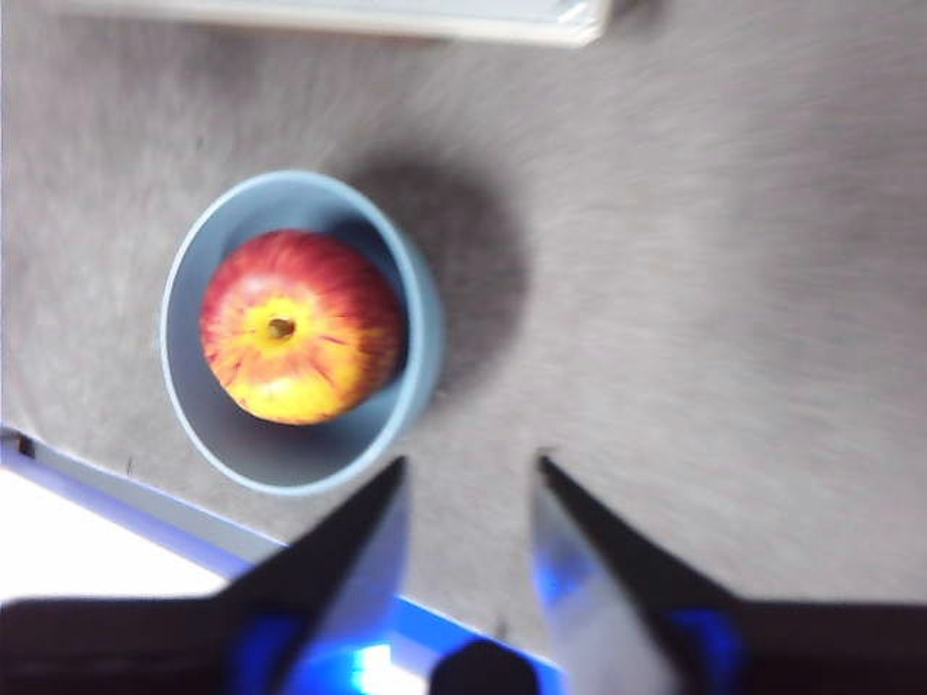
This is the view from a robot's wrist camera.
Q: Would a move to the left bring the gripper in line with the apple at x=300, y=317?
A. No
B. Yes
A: B. Yes
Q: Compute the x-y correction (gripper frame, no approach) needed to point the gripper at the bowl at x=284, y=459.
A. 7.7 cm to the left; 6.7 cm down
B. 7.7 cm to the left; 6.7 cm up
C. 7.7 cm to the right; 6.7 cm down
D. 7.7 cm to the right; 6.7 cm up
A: A. 7.7 cm to the left; 6.7 cm down
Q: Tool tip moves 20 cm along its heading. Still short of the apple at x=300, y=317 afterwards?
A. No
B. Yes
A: A. No
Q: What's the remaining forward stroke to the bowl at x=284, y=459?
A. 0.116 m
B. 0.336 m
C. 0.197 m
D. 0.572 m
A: A. 0.116 m
